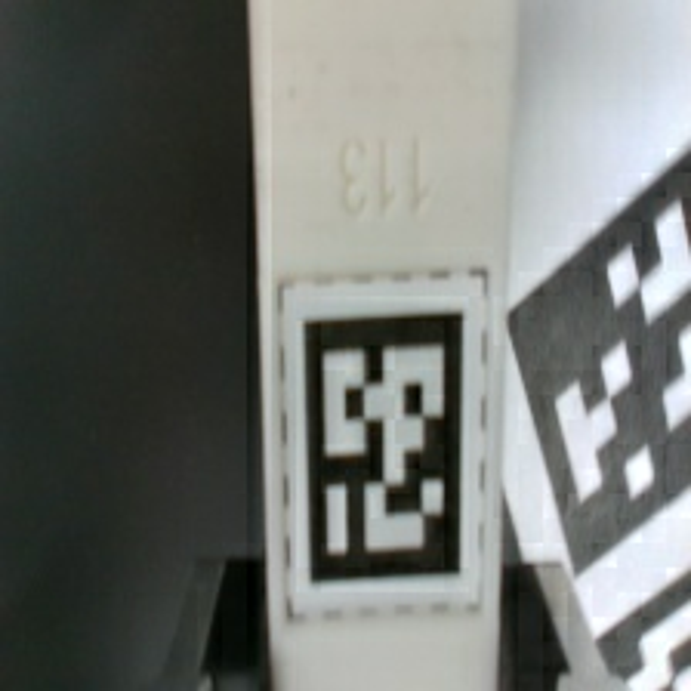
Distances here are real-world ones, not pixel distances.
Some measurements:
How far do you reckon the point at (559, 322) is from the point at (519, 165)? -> 2.5 centimeters
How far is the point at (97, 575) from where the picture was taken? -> 13.8 centimeters
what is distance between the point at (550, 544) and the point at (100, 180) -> 12.7 centimeters
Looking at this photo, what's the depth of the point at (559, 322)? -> 12.2 centimeters
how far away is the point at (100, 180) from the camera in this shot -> 11.8 centimeters
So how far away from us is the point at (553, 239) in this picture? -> 11.8 centimeters
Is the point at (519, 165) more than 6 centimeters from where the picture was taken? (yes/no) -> yes
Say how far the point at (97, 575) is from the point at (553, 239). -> 13.2 centimeters
